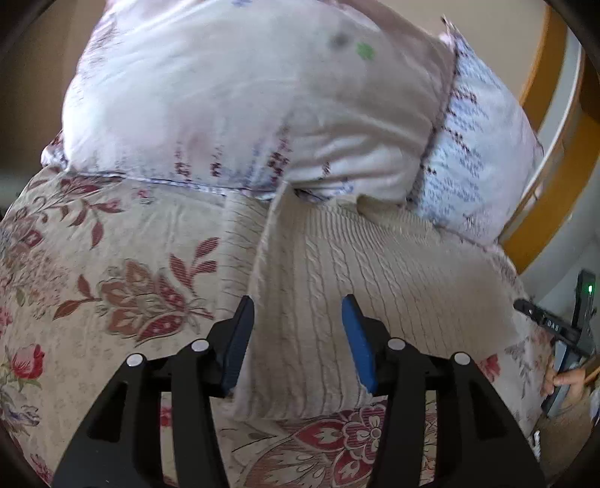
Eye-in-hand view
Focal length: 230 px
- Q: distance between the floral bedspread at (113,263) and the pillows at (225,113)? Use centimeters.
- ~16.6 cm
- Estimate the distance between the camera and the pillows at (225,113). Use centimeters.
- ~17.9 cm
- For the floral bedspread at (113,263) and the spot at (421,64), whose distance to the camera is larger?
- the spot at (421,64)
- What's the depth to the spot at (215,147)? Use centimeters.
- ~19.9 cm
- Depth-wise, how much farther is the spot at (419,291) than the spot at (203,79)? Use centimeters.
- ~9.8 cm
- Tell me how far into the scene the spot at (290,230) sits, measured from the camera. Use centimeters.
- ~22.3 cm
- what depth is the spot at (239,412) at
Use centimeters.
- ~10.9 cm
